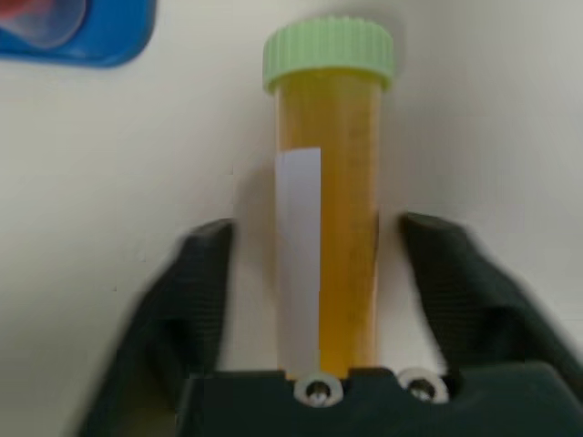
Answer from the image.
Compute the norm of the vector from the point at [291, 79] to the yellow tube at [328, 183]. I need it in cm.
Approximately 2.7 centimeters.
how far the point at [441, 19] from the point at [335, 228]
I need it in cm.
~7.1 centimeters
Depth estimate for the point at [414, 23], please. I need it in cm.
Somewhere near 10.5 centimeters.
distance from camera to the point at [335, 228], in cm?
Roughly 8.9 centimeters.
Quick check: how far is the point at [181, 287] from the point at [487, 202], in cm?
Estimated: 9.0 centimeters.
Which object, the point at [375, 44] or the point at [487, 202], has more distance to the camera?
The point at [487, 202] is more distant.
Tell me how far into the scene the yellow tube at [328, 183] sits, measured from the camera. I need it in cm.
The depth is 8.8 centimeters.
